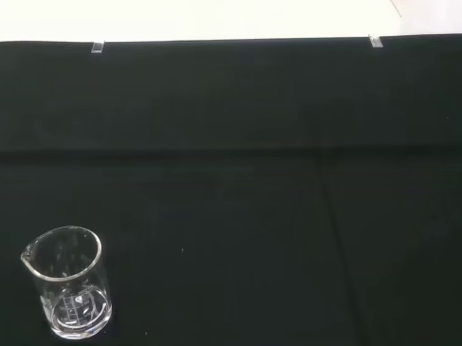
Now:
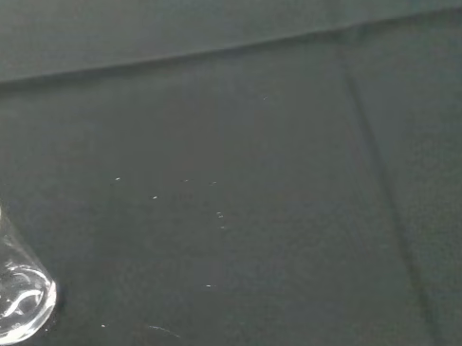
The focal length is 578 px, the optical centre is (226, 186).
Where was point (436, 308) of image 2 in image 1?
[371, 343]
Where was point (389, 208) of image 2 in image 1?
[345, 277]
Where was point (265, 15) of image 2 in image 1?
[264, 129]
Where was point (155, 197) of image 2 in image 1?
[183, 250]
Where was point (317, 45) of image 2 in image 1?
[301, 158]
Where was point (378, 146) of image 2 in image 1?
[340, 234]
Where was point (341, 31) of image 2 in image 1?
[318, 150]
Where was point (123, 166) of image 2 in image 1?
[159, 225]
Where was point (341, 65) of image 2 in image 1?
[317, 175]
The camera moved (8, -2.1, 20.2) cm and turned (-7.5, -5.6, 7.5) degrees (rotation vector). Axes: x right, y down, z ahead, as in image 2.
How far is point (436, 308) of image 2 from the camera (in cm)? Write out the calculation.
Same point in image 1: (371, 343)
Lens distortion: small
Without the rotation = (371, 343) rotated by (7.5, 5.6, -7.5) degrees = (443, 244)
Parallax in y = 244 - 308 = -64 px
Pixels from centre = 244 - 186 = 58 px
Depth = (focal length * move down - pixels from centre * move ahead) / parallax = (578 * (-2.1) - 58 * 20.2) / (-64) = (-1213.8 - 1171.6) / (-64) = -2385.4 / (-64) = 37.3 cm
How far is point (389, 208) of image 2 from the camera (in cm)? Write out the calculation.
Same point in image 1: (345, 277)
Lens distortion: small
Without the rotation = (345, 277) rotated by (7.5, 5.6, -7.5) degrees = (410, 182)
Parallax in y = 182 - 208 = -26 px
Pixels from centre = 182 - 186 = -4 px
Depth = (focal length * move down - pixels from centre * move ahead) / parallax = (578 * (-2.1) - (-4) * 20.2) / (-26) = (-1213.8 - (-80.8)) / (-26) = -1133 / (-26) = 43.6 cm
